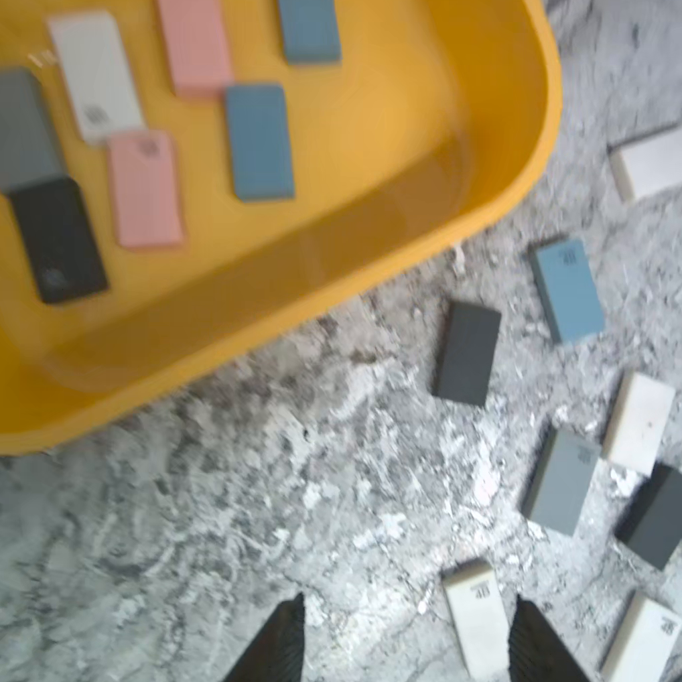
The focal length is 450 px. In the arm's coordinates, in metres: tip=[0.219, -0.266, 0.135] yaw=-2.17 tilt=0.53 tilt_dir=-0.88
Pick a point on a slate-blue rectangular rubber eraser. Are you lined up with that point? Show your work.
Slate-blue rectangular rubber eraser: at (252, 101)
Spot straight below the gripper: (360, 492)
Offset right in the image ≈ -0.047 m
Offset up in the image ≈ 0.161 m
Image right, in the arm's axes = (cos(yaw), sin(yaw)) = (cos(-2.17), sin(-2.17)) = (-0.564, -0.826)
Image up, in the arm's axes = (-sin(yaw), cos(yaw)) = (0.826, -0.564)
Move = offset right × image right + offset up × image up = -0.047 × (-0.564, -0.826) + 0.161 × (0.826, -0.564) = (0.159, -0.052) m
Target = tip + move = (0.219, -0.266) + (0.159, -0.052) = (0.378, -0.318) m
Distance to move = √(0.159² + (-0.052)²) = 0.167 m
Lined up (within 0.02 m)? 0.167 ≥ 0.02, so no
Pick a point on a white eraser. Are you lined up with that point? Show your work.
White eraser: at (659, 163)
Spot straight below the gripper: (360, 492)
Offset right in the image ≈ 0.146 m
Offset up in the image ≈ 0.148 m
Image right, in the arm's axes = (cos(yaw), sin(yaw)) = (cos(-2.17), sin(-2.17)) = (-0.564, -0.826)
Image up, in the arm's axes = (-sin(yaw), cos(yaw)) = (0.826, -0.564)
Move = offset right × image right + offset up × image up = 0.146 × (-0.564, -0.826) + 0.148 × (0.826, -0.564) = (0.040, -0.204) m
Target = tip + move = (0.219, -0.266) + (0.040, -0.204) = (0.259, -0.470) m
Distance to move = √(0.040² + (-0.204)²) = 0.208 m
Lined up (within 0.02 m)? 0.208 ≥ 0.02, so no
